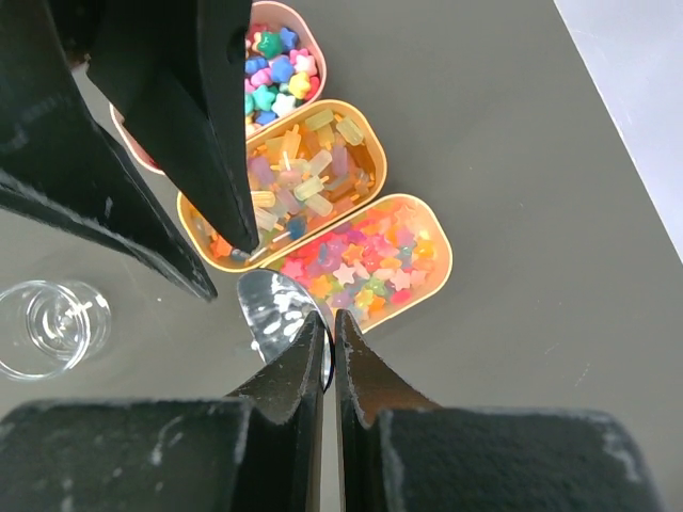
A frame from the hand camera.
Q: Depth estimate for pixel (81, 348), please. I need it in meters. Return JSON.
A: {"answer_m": 0.398}
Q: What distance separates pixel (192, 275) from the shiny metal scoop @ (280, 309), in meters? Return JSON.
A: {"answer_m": 0.034}
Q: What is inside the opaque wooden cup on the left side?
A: The cup on the left is clear and see-through, not opaque wood, and it looks empty.
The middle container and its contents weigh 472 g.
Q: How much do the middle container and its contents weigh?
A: They weigh 472 g together.
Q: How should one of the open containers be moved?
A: Keep it level to avoid spills.
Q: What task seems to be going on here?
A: The gripper seems to be using a scoop to pick up small colorful pieces from the containers.
